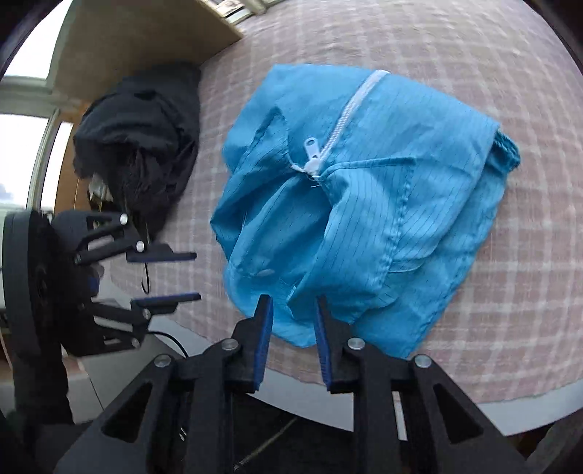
Tell me how far into the scene the white zip located at (352,107) sits, measured from the camera.
roughly 16.5 cm

Tell me how far into the scene the dark garment located at (142,145) sits, measured from the camera.
roughly 28.6 cm

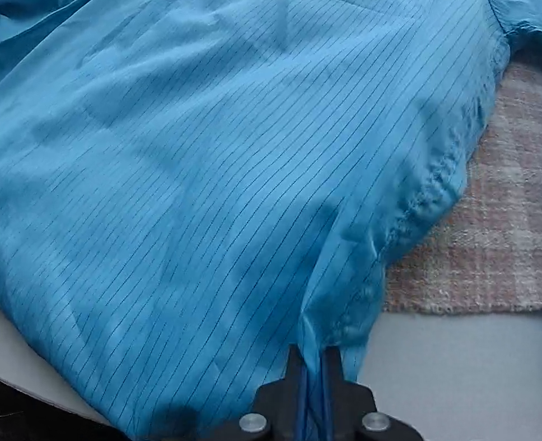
Tell me how far into the scene the blue pinstriped jacket located at (212,126) sits, measured from the camera.
roughly 17.3 cm

Tell me how far into the scene the pink checked cloth located at (514,227) sits, measured from the camera.
roughly 13.4 cm

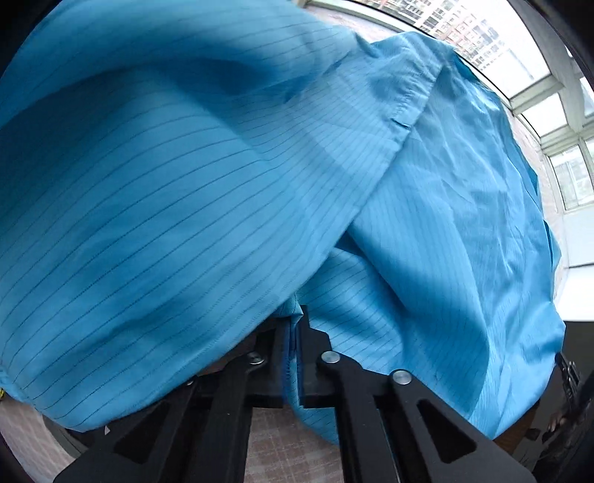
Tell me how far into the scene the jacket located at (222,185) sits, measured from the camera.
roughly 6.5 cm

Tell me how far into the scene pixel (450,131) sits, measured from the camera.
roughly 18.7 cm

